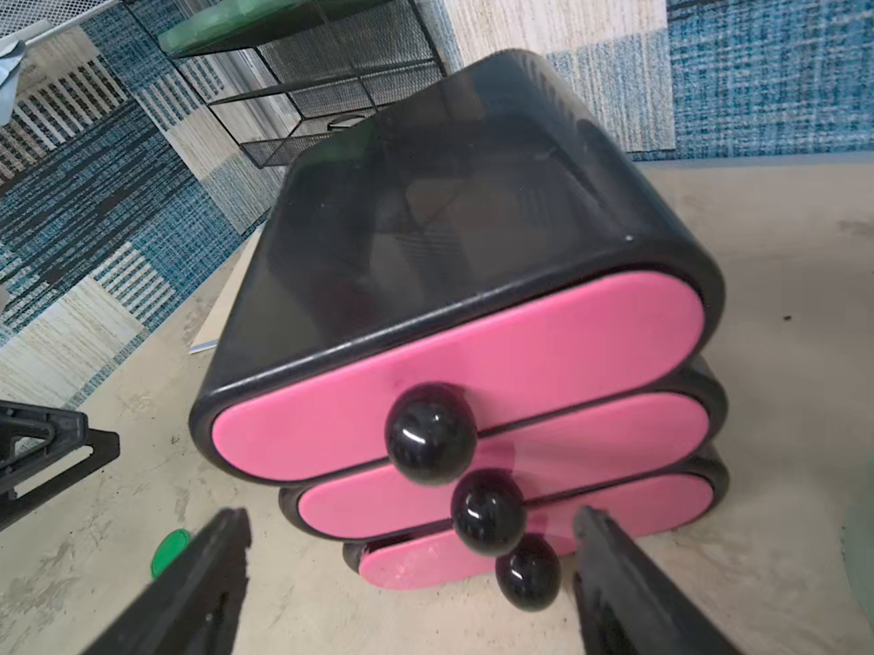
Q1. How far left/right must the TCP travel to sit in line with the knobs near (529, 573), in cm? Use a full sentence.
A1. Relative to the jaws, the side-to-side position of the knobs near (529, 573) is 5.1 cm to the right.

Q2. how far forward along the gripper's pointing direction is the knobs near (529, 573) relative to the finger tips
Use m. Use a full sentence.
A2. Counting only the direction the gripper points, the knobs near (529, 573) is ahead of the jaw tips by 0.060 m.

